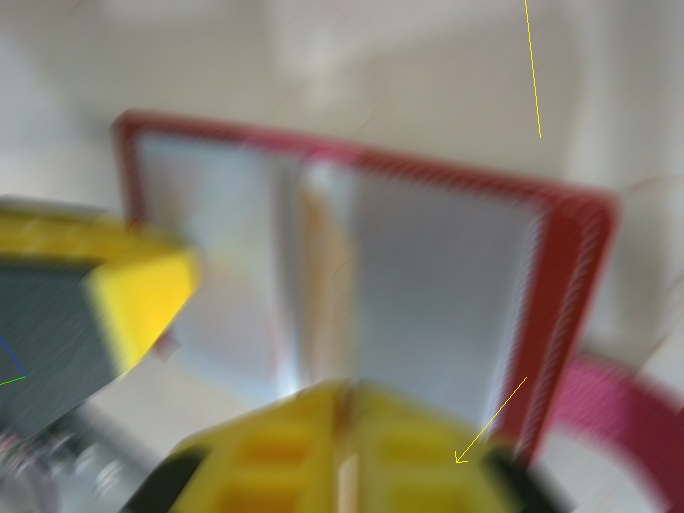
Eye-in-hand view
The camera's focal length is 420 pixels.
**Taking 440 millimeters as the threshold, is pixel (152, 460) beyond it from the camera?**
nope

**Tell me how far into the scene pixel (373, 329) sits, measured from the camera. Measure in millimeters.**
The camera sees pixel (373, 329) at a depth of 127 millimeters.

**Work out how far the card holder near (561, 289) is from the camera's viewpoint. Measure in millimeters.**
In this image, the depth of the card holder near (561, 289) is roughly 92 millimeters.

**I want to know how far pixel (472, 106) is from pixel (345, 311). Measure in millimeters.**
distance from pixel (472, 106) to pixel (345, 311) is roughly 52 millimeters

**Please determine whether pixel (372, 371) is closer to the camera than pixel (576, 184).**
nope

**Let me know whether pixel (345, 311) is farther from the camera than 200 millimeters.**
nope

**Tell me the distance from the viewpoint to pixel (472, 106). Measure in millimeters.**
Pixel (472, 106) sits 91 millimeters from the camera.

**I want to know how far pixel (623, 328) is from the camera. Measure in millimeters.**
The camera sees pixel (623, 328) at a depth of 90 millimeters.

